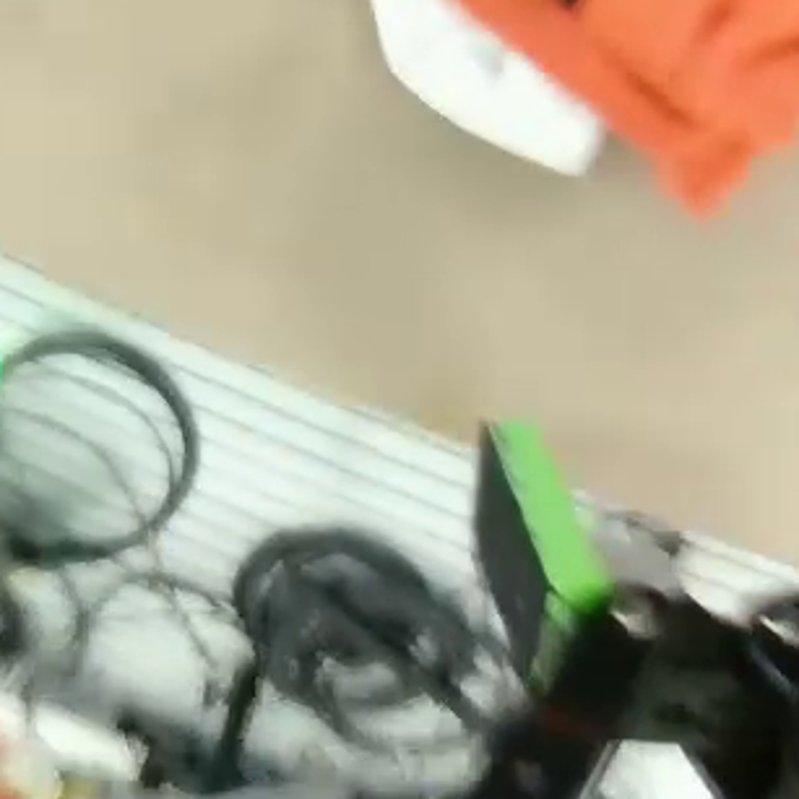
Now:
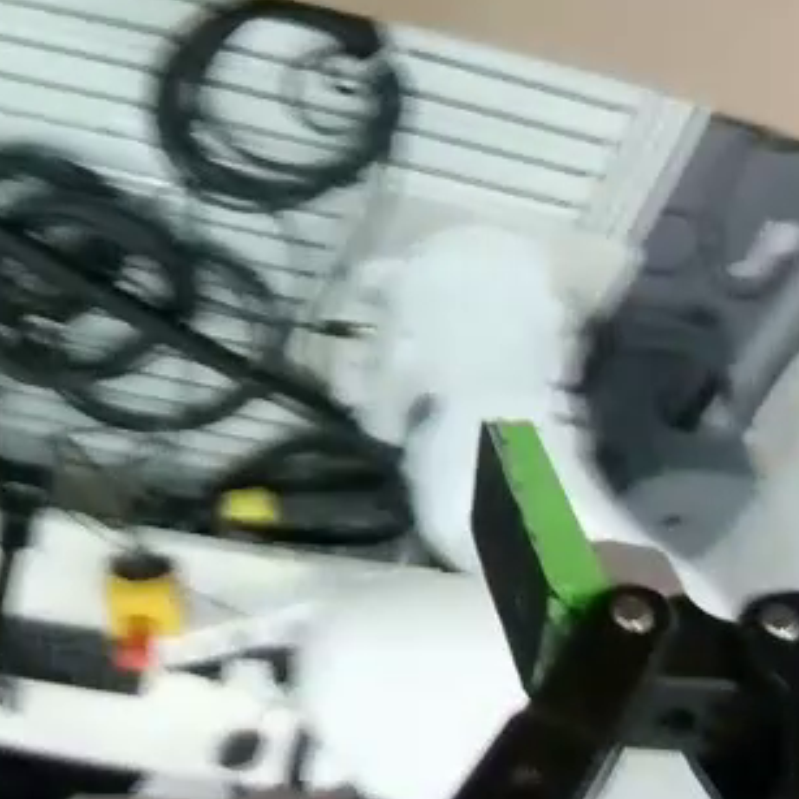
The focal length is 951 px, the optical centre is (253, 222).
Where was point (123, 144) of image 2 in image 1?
[441, 545]
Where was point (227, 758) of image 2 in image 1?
out of view
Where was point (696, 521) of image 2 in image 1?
out of view
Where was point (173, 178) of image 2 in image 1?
[477, 574]
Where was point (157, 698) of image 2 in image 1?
out of view
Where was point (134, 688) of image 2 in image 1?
out of view
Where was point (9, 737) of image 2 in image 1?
out of view
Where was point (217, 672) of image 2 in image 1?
out of view
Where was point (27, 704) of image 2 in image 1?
out of view
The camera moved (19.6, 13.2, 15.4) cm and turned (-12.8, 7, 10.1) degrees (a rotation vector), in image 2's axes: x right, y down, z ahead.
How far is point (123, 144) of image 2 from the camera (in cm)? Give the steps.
In image 1: (441, 545)
Lens distortion: too large to triangulate
Estimated depth ≈ 69.8 cm
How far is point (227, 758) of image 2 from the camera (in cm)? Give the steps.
In image 1: out of view, so can't triangulate
Estimated depth ≈ 117.3 cm
